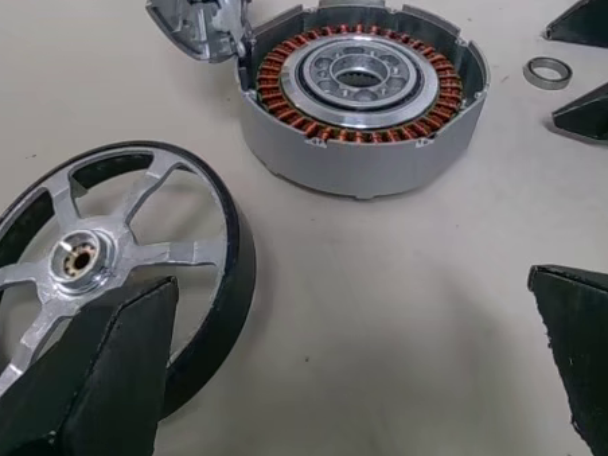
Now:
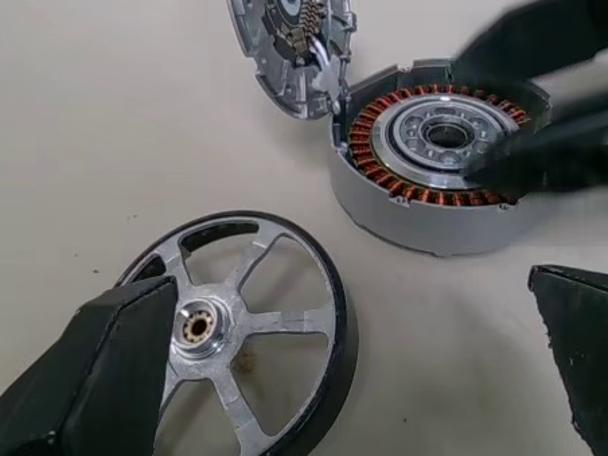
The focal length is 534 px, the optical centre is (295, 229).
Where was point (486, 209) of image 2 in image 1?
[404, 144]
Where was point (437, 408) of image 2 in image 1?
[343, 348]
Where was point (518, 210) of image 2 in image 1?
[436, 143]
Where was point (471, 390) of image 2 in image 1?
[379, 330]
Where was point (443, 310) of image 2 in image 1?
[356, 251]
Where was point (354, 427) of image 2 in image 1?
[254, 369]
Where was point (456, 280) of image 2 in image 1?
[372, 223]
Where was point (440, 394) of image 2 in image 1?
[347, 334]
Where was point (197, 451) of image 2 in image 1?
hidden
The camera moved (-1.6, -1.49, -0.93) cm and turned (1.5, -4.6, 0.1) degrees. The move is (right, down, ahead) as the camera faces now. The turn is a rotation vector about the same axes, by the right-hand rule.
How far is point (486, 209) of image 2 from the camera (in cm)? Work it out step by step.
Match in image 1: (404, 144)
Lens distortion: small
Without the rotation = (404, 144) rotated by (-1.5, 4.6, -0.1) degrees = (449, 157)
Disparity in y = 157 - 209 = -52 px
Pixels from centre = 157 - 229 = -72 px
Depth = (focal length * move down - pixels from centre * move ahead) / disparity = (534 * (-1.49) - (-72) * (-0.93)) / (-52) = (-795.66 - 66.96) / (-52) = -862.62 / (-52) = 16.6 cm
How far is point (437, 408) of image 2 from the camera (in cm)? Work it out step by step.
Match in image 1: (343, 348)
Lens distortion: small
Without the rotation = (343, 348) rotated by (-1.5, 4.6, -0.1) degrees = (387, 364)
Disparity in x = 387 - 437 = -50 px
Pixels from centre = 387 - 295 = 92 px
Depth = (focal length * move right - pixels from centre * move ahead) / disparity = (534 * (-1.6) - 92 * (-0.93)) / (-50) = (-854.4 - (-85.56)) / (-50) = -768.84 / (-50) = 15.4 cm
